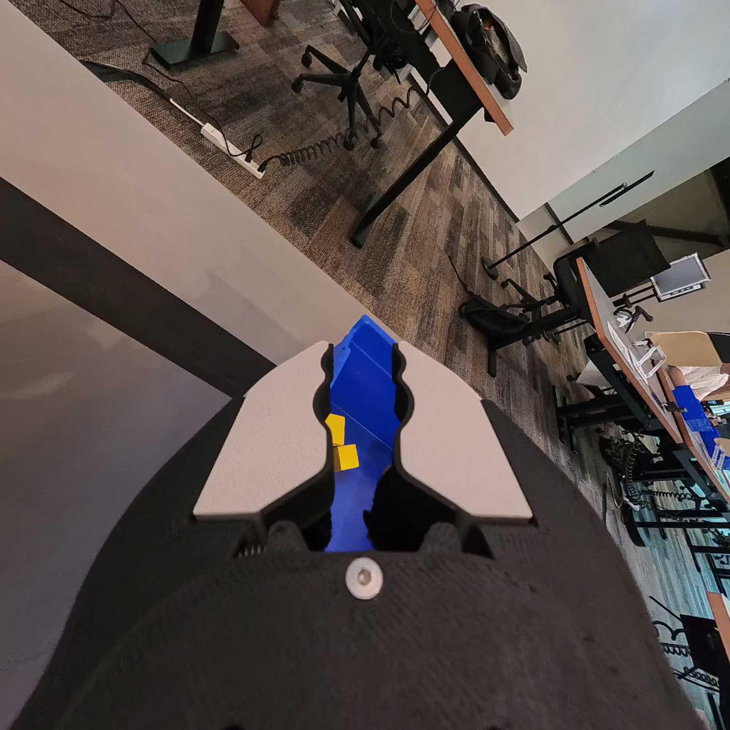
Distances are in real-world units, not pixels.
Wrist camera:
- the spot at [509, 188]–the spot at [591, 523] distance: 4.7 meters
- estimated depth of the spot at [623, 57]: 2.8 meters
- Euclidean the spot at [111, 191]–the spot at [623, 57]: 4.5 meters
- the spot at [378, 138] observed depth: 2.2 meters
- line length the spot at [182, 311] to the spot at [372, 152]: 2.4 meters
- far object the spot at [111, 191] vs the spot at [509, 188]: the spot at [509, 188]
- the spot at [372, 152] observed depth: 2.2 meters
